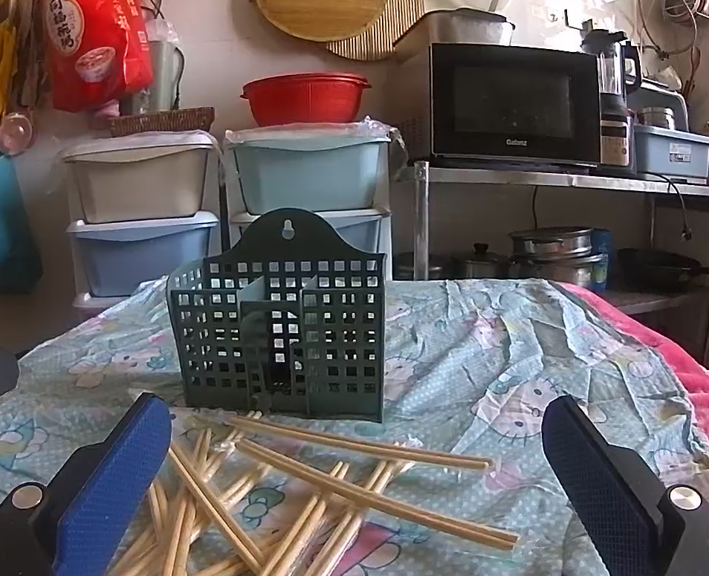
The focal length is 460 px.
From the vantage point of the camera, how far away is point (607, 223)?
4.820 ft

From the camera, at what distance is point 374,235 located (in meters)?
0.959

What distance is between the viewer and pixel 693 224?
128.6cm

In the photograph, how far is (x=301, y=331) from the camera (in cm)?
33.8

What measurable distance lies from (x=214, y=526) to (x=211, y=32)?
1.230m

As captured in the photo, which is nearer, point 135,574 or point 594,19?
point 135,574

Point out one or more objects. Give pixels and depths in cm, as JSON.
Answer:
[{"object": "uppermost long stick", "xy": [375, 500], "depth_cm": 22.9}, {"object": "green basket", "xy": [280, 333], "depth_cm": 34.5}]

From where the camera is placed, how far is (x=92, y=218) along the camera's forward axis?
850 mm

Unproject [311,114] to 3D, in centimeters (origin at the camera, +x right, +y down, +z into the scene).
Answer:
(-9.0, -35.8, 89.4)

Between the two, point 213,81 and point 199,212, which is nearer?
point 199,212

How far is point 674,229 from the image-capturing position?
4.571ft

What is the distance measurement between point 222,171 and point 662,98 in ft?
4.693

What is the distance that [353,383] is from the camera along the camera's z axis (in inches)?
13.79

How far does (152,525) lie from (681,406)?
0.395 meters

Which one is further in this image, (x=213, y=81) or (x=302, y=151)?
(x=213, y=81)

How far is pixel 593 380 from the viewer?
36.3 centimetres

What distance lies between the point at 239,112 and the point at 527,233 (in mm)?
845

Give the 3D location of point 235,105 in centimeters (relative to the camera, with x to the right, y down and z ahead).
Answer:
(-32.0, -48.7, 113.2)
